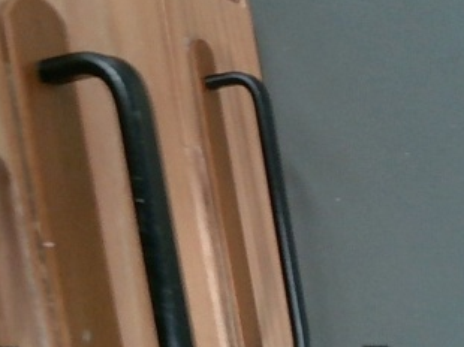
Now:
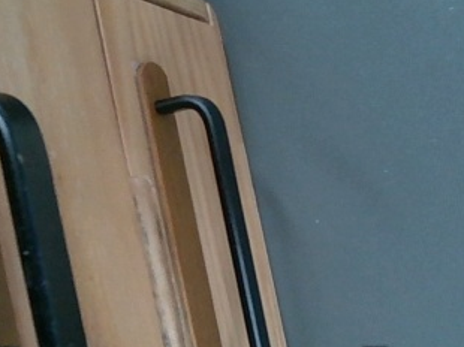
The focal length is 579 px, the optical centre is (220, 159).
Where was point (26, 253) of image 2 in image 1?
[140, 201]
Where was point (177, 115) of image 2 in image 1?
[221, 92]
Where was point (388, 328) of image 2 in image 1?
[402, 302]
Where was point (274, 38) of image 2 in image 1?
[304, 23]
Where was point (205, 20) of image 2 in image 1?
[239, 2]
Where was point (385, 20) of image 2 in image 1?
[412, 9]
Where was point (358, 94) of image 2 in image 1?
[383, 80]
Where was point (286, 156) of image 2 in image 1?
[311, 137]
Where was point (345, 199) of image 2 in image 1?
[366, 179]
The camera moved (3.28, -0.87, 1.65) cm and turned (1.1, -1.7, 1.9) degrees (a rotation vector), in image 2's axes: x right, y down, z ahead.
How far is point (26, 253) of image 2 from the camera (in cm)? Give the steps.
Same point in image 1: (140, 201)
Lens distortion: small
Without the rotation = (140, 201) rotated by (-1.1, 1.7, -1.9) degrees = (159, 214)
Shift in x = 159 - 26 = 133 px
Pixels from centre = 159 - 220 = -61 px
Depth = (focal length × move right - pixels from centre × move ahead) / shift = (579 × 3.28 - (-61) × 1.65) / 133 = (1899.12 - (-100.65)) / 133 = 1999.77 / 133 = 15.0 cm
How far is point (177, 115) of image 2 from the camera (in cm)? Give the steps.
Same point in image 1: (221, 92)
Lens distortion: small
Without the rotation = (221, 92) rotated by (-1.1, 1.7, -1.9) degrees = (236, 103)
Shift in x = 236 - 177 = 59 px
Pixels from centre = 236 - 220 = 16 px
Depth = (focal length × move right - pixels from centre × move ahead) / shift = (579 × 3.28 - 16 × 1.65) / 59 = (1899.12 - 26.4) / 59 = 1872.72 / 59 = 31.7 cm
